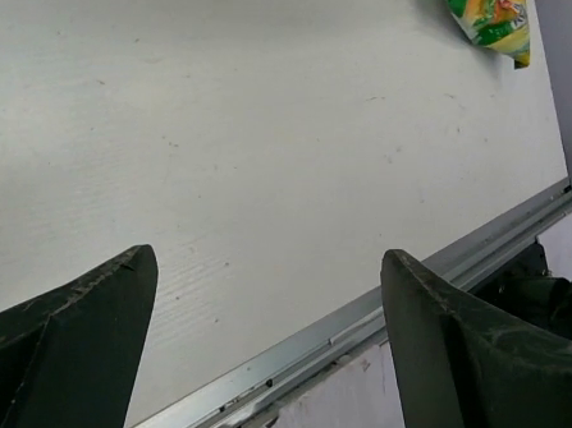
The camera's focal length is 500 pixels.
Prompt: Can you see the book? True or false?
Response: false

Prompt: Find the depth of the spot at pixel column 532, row 61. Report lengths in inches.
Response: 24.4

Prompt: Which lies at a shorter distance from the camera: the spot at pixel column 399, row 270 or the metal rail seen at column 361, row 317? If it isn't there, say "null".
Response: spot at pixel column 399, row 270

